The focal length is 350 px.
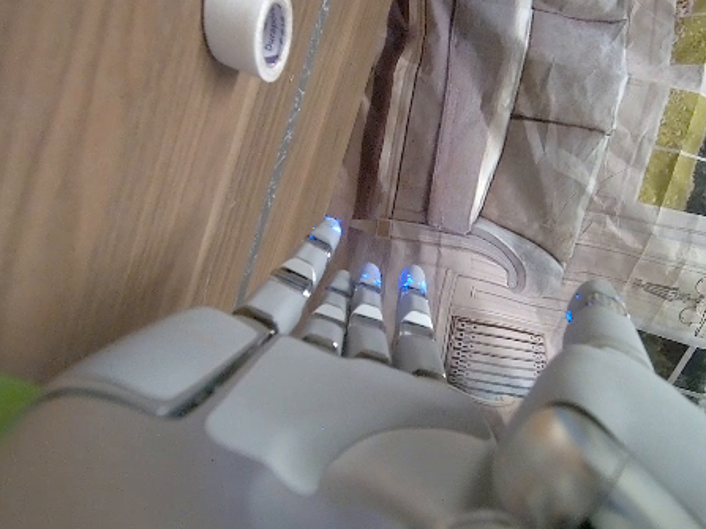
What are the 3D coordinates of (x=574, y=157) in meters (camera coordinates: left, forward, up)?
(-0.342, 0.499, 0.154)

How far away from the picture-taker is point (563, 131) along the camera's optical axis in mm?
500

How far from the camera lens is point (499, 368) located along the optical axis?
0.50m

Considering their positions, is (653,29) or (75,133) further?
(653,29)

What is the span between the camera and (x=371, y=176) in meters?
0.55

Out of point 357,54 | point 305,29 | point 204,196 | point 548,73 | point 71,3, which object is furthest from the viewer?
point 548,73

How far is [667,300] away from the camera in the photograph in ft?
1.62

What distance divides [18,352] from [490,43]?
61.0cm

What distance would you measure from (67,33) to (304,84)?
0.21 meters

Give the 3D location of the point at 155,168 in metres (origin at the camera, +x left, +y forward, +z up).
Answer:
(0.089, 0.180, 0.041)

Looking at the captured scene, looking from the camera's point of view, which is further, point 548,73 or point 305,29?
point 548,73

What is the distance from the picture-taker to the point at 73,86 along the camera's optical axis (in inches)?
5.20

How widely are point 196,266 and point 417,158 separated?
0.37 meters

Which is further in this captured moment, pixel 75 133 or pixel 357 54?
pixel 357 54

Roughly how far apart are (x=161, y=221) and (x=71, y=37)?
85 millimetres

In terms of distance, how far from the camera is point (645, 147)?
18.23 inches

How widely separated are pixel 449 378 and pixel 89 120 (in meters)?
0.49

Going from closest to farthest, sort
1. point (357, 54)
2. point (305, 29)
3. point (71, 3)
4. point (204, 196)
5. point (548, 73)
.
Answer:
1. point (71, 3)
2. point (204, 196)
3. point (305, 29)
4. point (357, 54)
5. point (548, 73)

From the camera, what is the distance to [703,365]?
1.656ft

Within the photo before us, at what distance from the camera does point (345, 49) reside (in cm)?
39.6

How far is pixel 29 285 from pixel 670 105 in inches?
26.94

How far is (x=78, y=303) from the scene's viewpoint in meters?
0.16

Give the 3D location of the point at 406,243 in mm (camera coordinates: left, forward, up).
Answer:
(-83, 522, 28)
